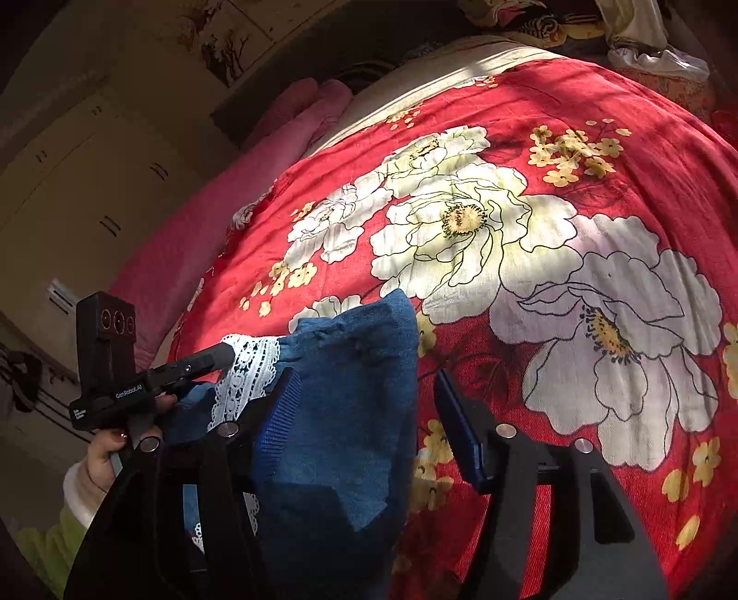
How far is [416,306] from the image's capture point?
187mm

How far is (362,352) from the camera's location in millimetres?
158

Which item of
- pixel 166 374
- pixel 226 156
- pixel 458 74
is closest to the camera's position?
pixel 166 374

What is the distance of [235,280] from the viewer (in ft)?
1.36

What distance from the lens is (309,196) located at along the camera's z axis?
449 mm

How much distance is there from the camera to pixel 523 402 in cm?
11.4

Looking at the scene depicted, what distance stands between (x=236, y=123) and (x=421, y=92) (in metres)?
2.04

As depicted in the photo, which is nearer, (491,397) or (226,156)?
(491,397)

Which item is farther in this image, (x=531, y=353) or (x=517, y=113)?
(x=517, y=113)

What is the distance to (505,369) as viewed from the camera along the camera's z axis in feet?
0.42

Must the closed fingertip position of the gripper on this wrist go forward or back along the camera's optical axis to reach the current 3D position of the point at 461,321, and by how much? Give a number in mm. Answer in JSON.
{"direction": "forward", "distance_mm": 29}

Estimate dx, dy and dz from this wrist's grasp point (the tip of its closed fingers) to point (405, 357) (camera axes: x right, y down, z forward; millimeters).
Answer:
(19, -9, 16)

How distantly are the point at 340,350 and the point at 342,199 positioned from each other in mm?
247

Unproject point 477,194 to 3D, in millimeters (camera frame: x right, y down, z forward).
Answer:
(95, -94, 217)

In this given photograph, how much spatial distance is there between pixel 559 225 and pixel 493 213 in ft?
0.18

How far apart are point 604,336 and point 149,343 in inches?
34.40

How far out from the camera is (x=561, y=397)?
0.342 feet

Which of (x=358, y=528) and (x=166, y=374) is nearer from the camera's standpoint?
(x=358, y=528)

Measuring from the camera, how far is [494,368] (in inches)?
5.20

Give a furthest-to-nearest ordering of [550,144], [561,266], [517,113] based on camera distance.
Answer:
[517,113] → [550,144] → [561,266]

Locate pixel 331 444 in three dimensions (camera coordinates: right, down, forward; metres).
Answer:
(-0.019, 0.079, 0.144)

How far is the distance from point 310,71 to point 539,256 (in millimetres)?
2078

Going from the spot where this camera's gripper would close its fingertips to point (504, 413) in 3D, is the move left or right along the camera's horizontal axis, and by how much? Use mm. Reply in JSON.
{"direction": "right", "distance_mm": 66}

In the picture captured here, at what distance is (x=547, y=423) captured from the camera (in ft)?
0.34

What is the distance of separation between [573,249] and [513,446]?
0.433 feet

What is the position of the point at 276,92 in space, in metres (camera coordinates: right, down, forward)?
(-0.662, -1.564, 1.590)

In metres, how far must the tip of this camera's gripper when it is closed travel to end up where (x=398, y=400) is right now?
0.02
